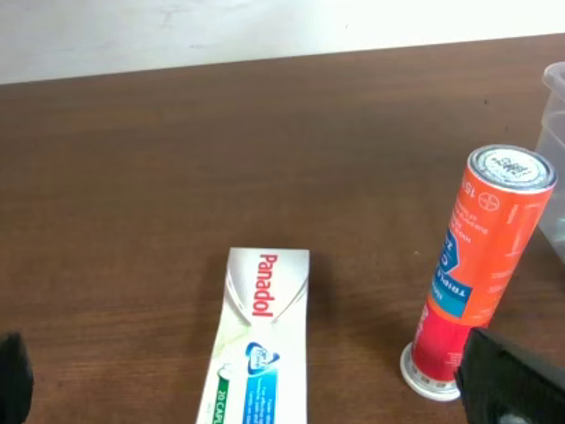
My fingers need to get to the white Panadol box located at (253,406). Left or right, up or down, forward or back, by how much each (mm)?
right 2 mm, down 103 mm and forward 70 mm
